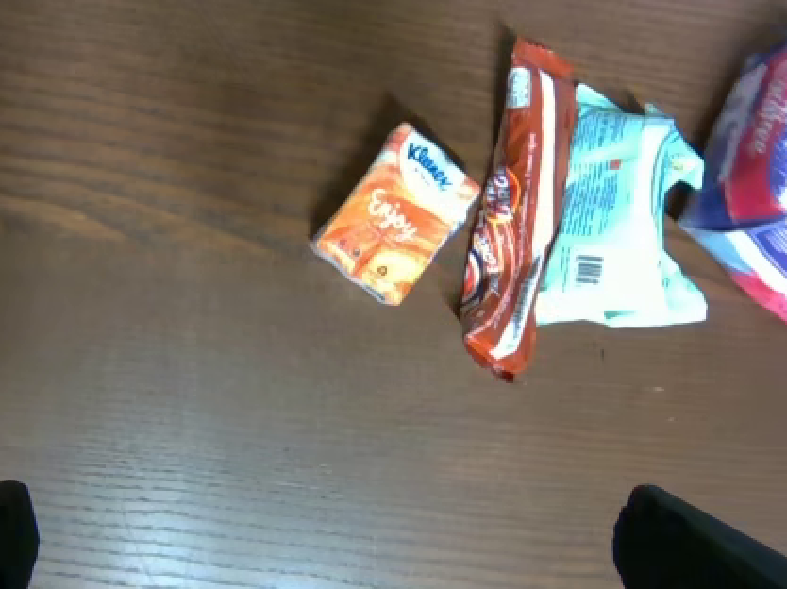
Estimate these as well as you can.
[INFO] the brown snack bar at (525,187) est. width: 3.7 cm
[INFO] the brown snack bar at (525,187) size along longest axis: 16.2 cm
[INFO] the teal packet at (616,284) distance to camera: 29.4 cm
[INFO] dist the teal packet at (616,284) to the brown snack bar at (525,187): 6.3 cm
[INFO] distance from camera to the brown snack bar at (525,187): 29.6 cm
